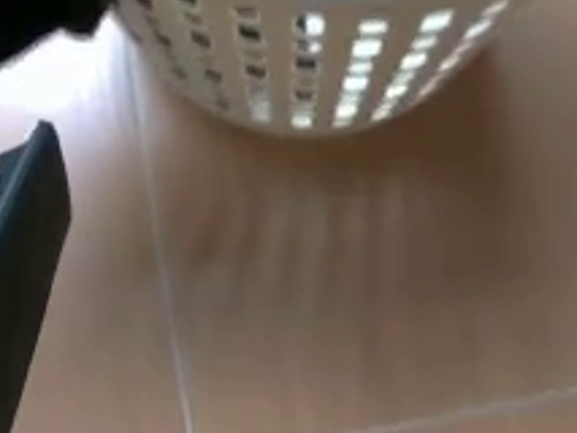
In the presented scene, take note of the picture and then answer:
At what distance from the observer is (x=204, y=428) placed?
26.36 inches

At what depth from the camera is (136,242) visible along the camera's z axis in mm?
695

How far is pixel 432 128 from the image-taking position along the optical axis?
0.714 metres

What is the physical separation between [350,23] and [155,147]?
0.978 ft

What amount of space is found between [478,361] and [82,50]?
0.405 m

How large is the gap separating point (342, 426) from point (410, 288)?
0.390 ft

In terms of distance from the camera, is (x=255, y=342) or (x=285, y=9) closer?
(x=285, y=9)

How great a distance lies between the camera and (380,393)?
2.216 ft

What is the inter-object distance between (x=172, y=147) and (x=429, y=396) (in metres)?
0.282

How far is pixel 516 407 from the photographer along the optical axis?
2.204ft

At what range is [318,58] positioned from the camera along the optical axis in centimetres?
49.3

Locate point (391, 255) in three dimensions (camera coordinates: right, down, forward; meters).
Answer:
(0.082, 0.031, 0.695)

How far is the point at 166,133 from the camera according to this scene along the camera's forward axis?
71.1 centimetres

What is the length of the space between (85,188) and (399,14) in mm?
347

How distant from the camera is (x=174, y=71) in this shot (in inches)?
23.83

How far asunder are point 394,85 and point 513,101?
191 mm

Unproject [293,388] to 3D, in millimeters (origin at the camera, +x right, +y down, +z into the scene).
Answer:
(5, 131, 676)

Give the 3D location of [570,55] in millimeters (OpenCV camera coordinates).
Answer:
(237, -136, 727)

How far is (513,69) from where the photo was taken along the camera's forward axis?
0.724 meters
